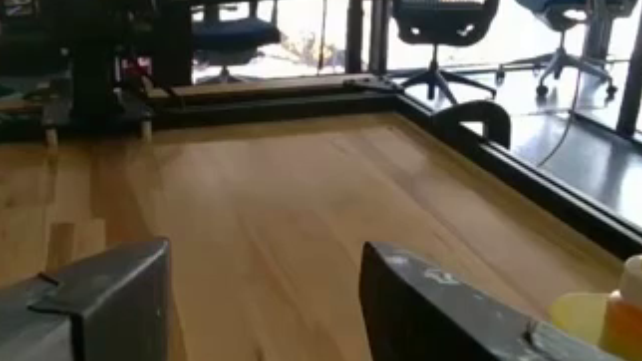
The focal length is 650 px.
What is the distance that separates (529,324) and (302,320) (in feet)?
1.138

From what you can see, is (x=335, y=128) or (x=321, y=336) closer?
(x=321, y=336)

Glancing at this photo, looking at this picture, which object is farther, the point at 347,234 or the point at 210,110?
the point at 210,110

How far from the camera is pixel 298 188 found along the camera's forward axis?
604 millimetres

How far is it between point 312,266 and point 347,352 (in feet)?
0.318

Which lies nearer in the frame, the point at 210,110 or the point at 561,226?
the point at 561,226

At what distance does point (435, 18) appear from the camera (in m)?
3.342

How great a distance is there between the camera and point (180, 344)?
1.261ft

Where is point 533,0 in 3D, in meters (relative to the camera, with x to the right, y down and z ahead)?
(1.136, -0.984, 3.715)

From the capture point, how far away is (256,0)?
113.8 centimetres

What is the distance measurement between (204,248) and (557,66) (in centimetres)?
358.4

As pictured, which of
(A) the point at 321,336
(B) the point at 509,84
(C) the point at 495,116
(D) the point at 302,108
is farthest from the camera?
(B) the point at 509,84

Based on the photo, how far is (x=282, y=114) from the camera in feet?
2.589

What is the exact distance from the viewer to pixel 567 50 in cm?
381.6

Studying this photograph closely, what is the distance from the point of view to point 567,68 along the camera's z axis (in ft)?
12.497

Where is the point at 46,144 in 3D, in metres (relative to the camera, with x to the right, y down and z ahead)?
(-0.305, -0.040, 0.683)

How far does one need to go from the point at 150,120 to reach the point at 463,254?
385 mm

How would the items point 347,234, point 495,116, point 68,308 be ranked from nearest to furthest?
point 68,308 < point 347,234 < point 495,116

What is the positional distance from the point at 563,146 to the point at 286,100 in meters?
2.614

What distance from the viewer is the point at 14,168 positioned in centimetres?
61.4

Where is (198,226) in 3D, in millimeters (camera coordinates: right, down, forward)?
(-101, 37, 523)

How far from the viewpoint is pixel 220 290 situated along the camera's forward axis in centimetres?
44.2

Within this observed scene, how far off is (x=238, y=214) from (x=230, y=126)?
234mm
